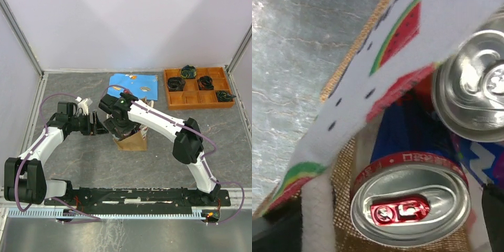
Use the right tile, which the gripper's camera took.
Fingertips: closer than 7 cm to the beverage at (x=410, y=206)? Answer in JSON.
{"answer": true}
